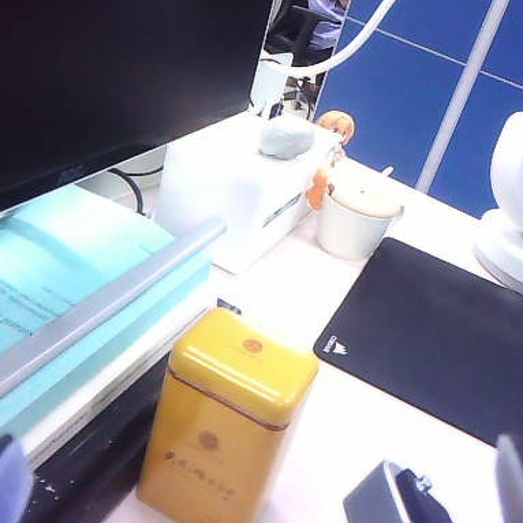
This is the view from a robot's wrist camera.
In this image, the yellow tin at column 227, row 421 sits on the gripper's left.
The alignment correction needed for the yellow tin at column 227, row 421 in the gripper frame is 1.8 inches to the left and 8.7 inches down.
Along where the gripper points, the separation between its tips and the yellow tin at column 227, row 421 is 7.7 inches.
